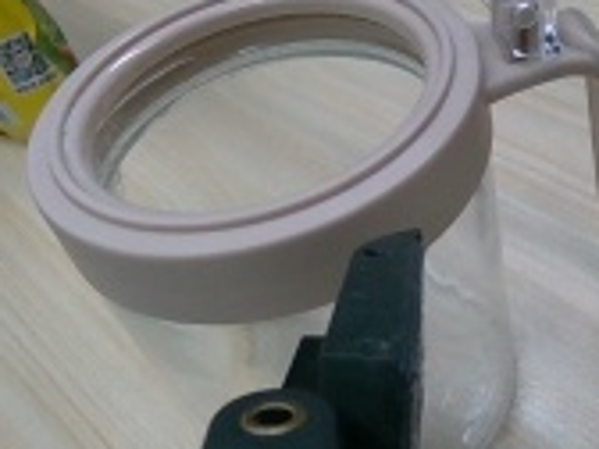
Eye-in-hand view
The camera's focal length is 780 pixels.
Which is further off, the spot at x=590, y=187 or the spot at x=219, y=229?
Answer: As for the spot at x=590, y=187 and the spot at x=219, y=229, the farther away is the spot at x=590, y=187.
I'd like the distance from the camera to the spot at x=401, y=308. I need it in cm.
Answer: The camera is separated from the spot at x=401, y=308 by 7.7 cm.
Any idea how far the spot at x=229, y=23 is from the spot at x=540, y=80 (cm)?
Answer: The spot at x=229, y=23 and the spot at x=540, y=80 sit about 6.5 cm from each other.
